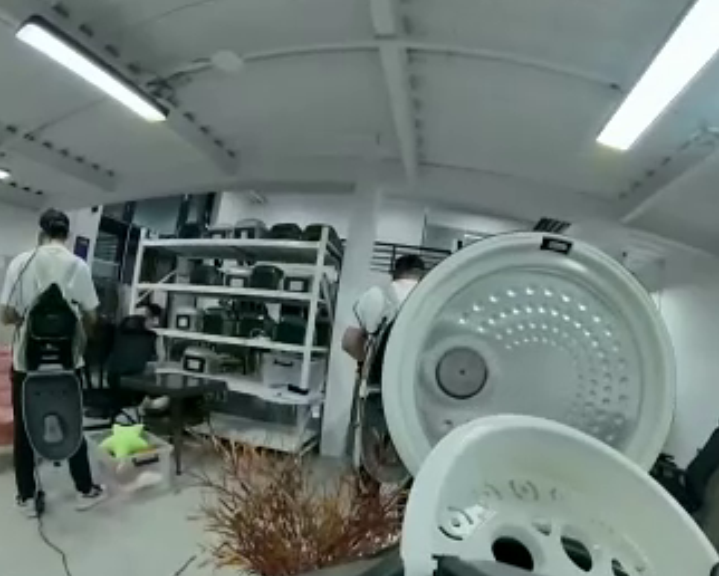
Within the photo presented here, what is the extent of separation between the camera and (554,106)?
207.9 centimetres

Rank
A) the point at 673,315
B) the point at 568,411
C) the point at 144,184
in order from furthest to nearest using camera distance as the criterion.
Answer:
the point at 144,184
the point at 673,315
the point at 568,411

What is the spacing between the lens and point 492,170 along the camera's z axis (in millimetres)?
3101

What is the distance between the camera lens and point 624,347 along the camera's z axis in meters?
0.25

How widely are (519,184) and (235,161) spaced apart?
9.356ft

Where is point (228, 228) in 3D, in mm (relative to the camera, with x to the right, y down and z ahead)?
(-1227, -590, 3290)

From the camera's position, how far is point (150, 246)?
3292 millimetres

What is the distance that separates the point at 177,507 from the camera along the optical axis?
1.64 m

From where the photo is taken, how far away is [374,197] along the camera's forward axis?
330.4 centimetres

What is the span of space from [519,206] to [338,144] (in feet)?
5.74

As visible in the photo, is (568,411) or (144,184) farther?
(144,184)

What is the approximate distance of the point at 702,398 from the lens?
2226 mm

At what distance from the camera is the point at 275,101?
2.70 meters

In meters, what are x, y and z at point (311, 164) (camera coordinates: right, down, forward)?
(-0.484, -1.242, 3.509)

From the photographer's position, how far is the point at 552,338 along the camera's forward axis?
0.27 m

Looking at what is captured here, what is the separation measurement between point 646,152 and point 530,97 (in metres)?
1.02

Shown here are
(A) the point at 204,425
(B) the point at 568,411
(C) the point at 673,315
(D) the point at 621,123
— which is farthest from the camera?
(C) the point at 673,315

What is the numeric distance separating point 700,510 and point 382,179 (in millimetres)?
3874

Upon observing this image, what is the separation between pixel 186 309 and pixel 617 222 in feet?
13.83

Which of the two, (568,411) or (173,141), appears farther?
(173,141)

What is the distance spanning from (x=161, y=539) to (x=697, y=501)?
3.51m

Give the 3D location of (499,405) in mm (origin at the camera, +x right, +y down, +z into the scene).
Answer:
(120, 97, 261)

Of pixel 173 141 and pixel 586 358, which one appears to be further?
pixel 173 141
